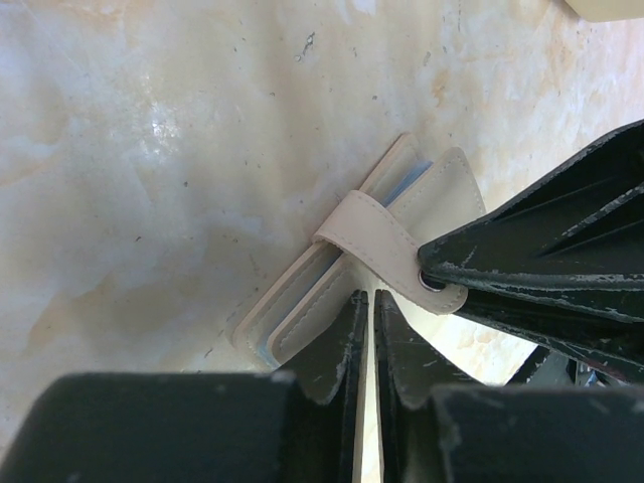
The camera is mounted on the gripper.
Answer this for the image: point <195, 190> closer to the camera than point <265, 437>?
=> Nope.
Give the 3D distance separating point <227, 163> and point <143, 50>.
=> 3.4 centimetres.
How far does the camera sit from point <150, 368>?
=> 12.2 centimetres.
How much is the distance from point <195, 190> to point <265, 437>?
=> 9.8 centimetres.
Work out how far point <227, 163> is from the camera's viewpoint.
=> 12.5 centimetres.
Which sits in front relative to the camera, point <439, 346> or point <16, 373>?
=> Point <16, 373>.
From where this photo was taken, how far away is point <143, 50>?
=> 10.6 centimetres.
